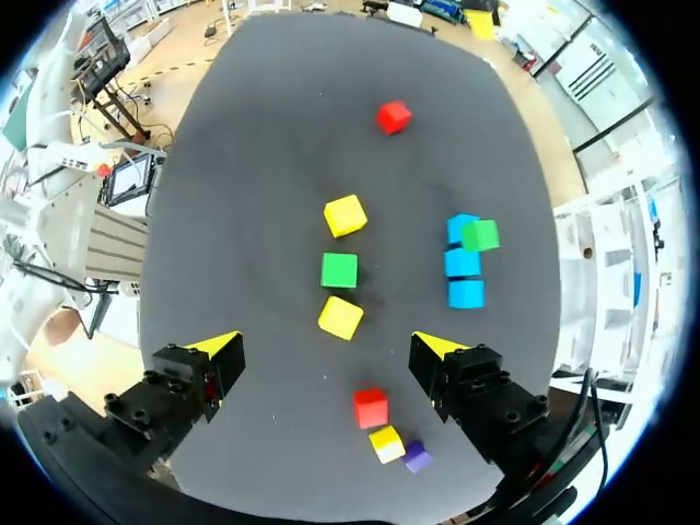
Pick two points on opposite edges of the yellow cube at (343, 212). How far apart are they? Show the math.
Physical span: about 3.3 cm
Edge pixels: (338, 199), (352, 232)
Span in pixels = sqrt((352 - 338)^2 + (232 - 199)^2) = 36 px
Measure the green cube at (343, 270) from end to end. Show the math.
Physical span: about 3.1 cm
Edge pixels: (322, 269), (357, 271)
Span in pixels = sqrt((357 - 322)^2 + (271 - 269)^2) = 35 px
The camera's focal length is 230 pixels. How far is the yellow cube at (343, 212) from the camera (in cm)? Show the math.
Distance = focal length * physical span / span in pixels = 230 * 3.3 / 36 = 21.1 cm
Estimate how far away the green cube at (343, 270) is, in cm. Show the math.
Distance = focal length * physical span / span in pixels = 230 * 3.1 / 35 = 20.4 cm
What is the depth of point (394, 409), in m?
0.215
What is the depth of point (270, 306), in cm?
21.9
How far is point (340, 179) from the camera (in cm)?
24.7
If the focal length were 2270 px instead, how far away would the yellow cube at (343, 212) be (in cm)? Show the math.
Distance = focal length * physical span / span in pixels = 2270 * 3.3 / 36 = 208.1 cm
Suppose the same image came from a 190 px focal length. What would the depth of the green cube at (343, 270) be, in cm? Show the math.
Distance = focal length * physical span / span in pixels = 190 * 3.1 / 35 = 16.8 cm
